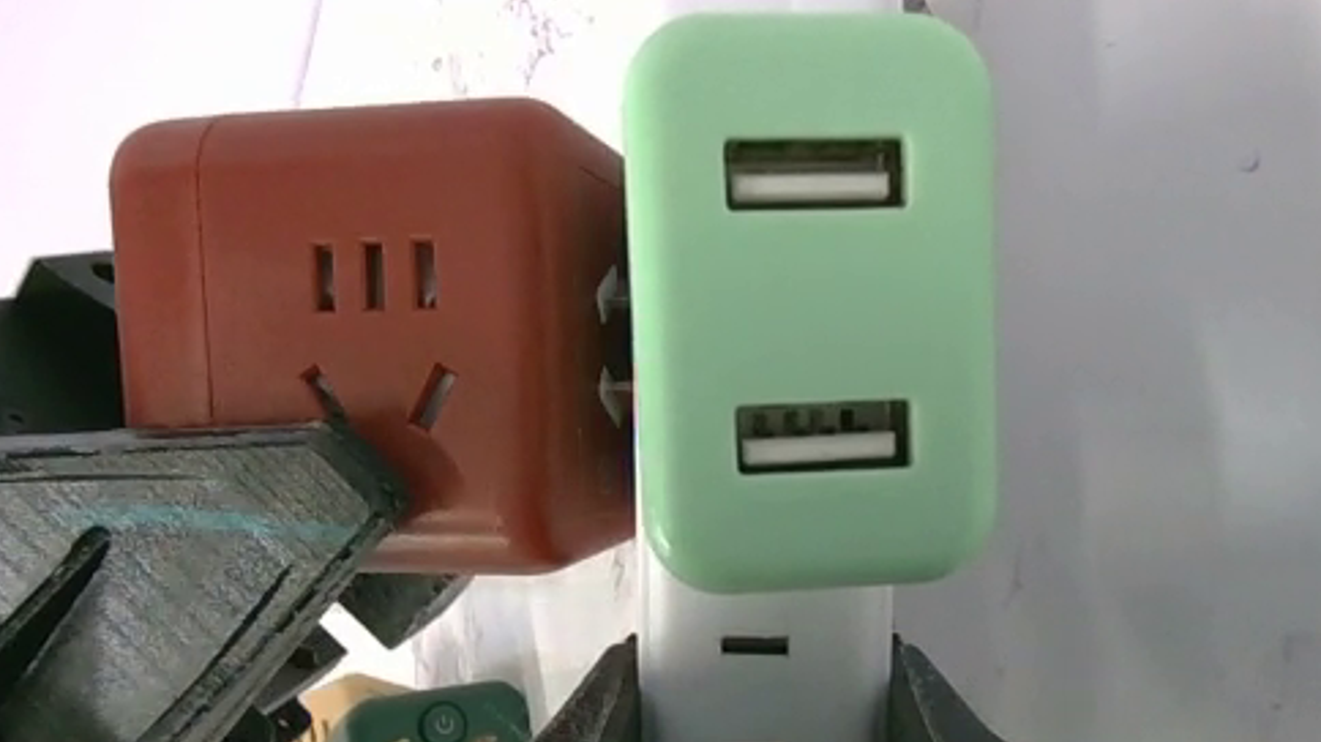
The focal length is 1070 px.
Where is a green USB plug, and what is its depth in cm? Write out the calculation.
Pixel: (811, 263)
Endpoints: (806, 13), (817, 586)
Span in the image = sqrt((817 - 806)**2 + (586 - 13)**2) = 573 px
Physical span ~ 5.1 cm
Distance = focal length * physical span / span in the image = 1070 * 5.1 / 573 = 9.5 cm
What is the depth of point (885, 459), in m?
0.097
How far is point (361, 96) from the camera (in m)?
0.516
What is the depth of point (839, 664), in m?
0.122
